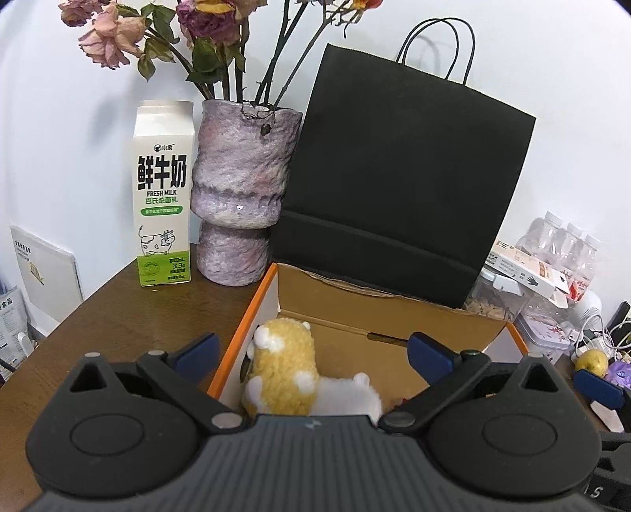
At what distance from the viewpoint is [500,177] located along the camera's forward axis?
0.269 meters

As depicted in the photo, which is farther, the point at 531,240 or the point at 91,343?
the point at 531,240

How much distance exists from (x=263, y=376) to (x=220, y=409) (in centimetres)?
15.5

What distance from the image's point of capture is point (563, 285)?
29.1cm

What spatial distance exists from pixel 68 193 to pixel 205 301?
0.511m

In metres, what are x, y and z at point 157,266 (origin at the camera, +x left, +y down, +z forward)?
(0.200, 0.005, 0.341)

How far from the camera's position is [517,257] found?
1.098ft

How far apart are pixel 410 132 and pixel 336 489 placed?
1.022ft

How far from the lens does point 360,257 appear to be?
13.48 inches

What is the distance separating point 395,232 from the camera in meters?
0.326

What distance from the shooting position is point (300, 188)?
32.2cm

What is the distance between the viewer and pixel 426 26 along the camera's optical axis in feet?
0.864

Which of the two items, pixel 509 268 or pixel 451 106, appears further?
pixel 509 268

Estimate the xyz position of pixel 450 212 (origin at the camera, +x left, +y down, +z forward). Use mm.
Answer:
(-152, -56, 302)

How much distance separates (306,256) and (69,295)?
77.8 centimetres

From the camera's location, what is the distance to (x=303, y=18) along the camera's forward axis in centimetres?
31.3

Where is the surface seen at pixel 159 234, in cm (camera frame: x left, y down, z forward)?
(18.7, -3.3, 32.1)

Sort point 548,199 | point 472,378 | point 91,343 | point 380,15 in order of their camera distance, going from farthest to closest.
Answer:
point 548,199
point 380,15
point 91,343
point 472,378

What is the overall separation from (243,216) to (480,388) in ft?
0.984

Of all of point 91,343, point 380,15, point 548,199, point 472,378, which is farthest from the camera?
point 548,199

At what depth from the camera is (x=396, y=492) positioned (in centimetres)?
3.8

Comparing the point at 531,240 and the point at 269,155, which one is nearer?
the point at 269,155

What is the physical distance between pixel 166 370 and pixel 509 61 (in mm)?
517
